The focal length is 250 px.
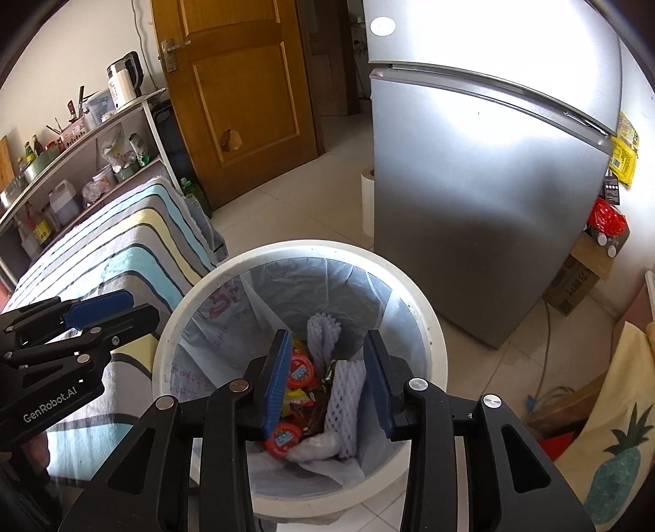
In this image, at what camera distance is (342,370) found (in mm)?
261

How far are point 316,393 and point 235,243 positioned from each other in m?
0.880

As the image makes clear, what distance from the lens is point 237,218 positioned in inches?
45.49

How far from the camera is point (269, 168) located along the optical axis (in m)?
1.333

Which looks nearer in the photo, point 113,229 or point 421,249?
point 113,229

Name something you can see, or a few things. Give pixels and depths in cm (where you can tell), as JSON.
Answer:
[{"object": "clear thin liner bag", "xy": [287, 287]}, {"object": "tall silver fridge", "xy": [491, 184], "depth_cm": 34.5}]

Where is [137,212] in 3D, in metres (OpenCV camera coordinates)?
(-0.288, -0.097, 0.297)

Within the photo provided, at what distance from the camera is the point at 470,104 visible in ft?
0.929

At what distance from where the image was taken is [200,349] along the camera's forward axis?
0.740 ft

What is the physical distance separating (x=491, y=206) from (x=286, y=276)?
374 mm

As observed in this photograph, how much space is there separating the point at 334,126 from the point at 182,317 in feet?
7.670

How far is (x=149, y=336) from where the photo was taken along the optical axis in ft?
0.642

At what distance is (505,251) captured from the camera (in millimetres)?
394

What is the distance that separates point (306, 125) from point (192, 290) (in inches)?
56.43

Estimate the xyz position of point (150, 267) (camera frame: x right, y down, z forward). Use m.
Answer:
(-0.206, -0.010, 0.244)

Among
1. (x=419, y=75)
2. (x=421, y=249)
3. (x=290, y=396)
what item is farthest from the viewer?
(x=421, y=249)

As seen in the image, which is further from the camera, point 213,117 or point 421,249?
point 213,117

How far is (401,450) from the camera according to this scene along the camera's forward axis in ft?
0.393
